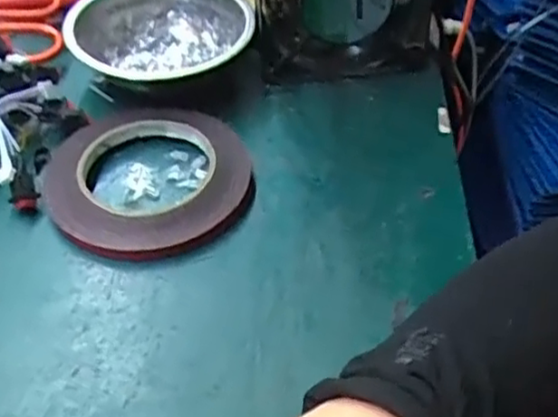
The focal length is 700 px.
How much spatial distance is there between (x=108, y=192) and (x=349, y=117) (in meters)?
0.171

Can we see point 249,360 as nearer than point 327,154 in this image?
Yes

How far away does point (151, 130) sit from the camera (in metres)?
0.462

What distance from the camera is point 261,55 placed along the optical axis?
50.6 centimetres

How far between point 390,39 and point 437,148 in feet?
0.297

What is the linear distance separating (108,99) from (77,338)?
207 millimetres

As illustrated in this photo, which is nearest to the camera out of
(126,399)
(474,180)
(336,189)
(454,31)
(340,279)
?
(126,399)

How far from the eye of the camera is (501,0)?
2.797 ft

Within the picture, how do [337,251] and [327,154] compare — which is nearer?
[337,251]

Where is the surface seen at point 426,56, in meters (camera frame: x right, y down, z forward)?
(0.109, -0.112, 0.511)

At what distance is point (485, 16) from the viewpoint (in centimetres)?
86.1

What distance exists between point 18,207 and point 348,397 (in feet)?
0.840

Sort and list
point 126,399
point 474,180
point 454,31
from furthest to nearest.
1. point 474,180
2. point 454,31
3. point 126,399

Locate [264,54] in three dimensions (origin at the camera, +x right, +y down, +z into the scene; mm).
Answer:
(-10, -110, 504)

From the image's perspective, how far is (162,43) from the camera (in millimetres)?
543

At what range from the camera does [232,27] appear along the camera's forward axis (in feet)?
1.758

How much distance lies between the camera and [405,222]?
413mm

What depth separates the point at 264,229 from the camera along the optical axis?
41.1 cm

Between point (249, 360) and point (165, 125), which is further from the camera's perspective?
point (165, 125)

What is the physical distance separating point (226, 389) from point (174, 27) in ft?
1.042

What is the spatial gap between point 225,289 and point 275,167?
0.324 feet

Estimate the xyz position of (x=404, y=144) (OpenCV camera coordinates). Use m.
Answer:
(0.083, -0.043, 0.458)

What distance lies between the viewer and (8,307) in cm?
37.0
